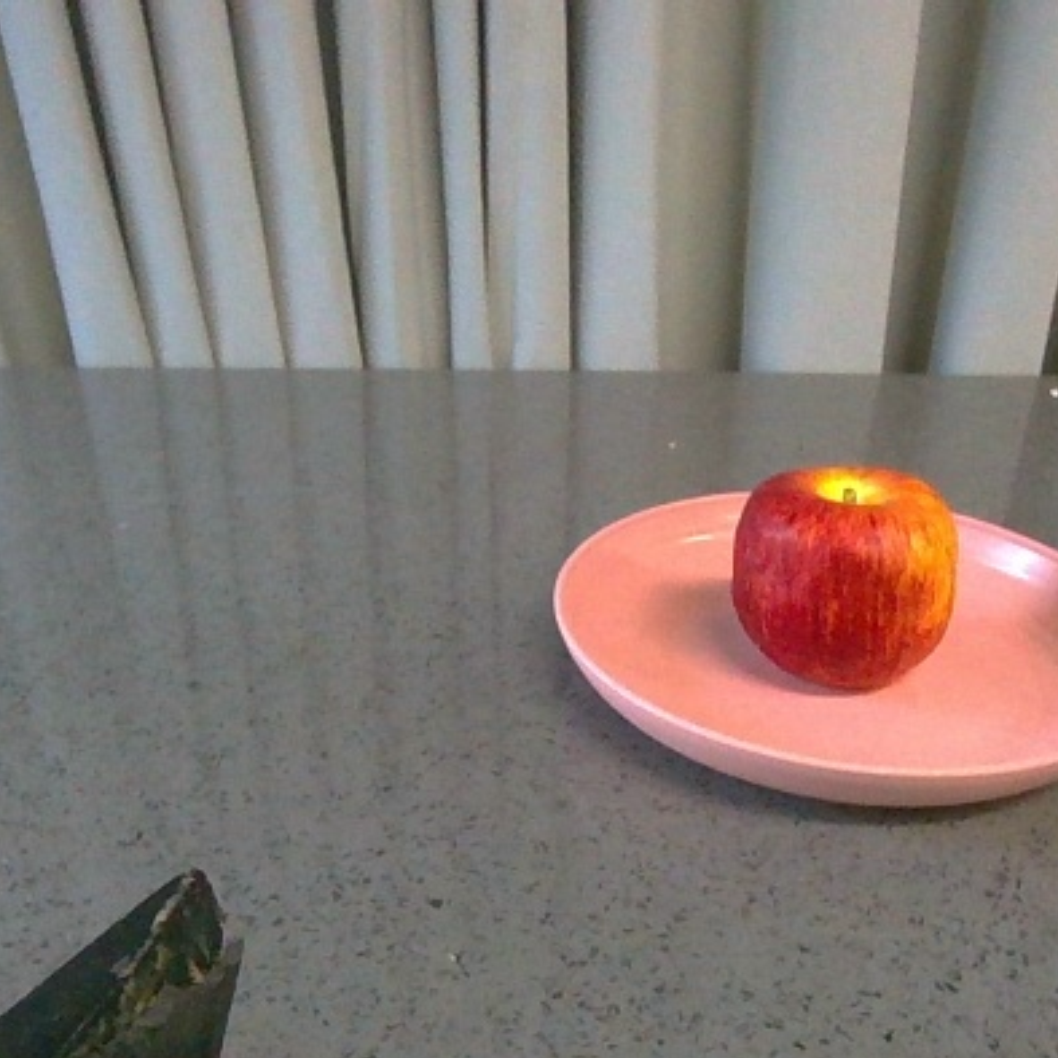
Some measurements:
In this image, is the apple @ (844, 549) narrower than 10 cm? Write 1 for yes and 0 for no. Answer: 1
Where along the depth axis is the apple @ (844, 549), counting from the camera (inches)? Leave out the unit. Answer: 12.4
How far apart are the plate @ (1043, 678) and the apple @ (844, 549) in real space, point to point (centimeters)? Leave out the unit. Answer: 9.4
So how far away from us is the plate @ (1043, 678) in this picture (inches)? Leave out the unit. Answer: 13.9
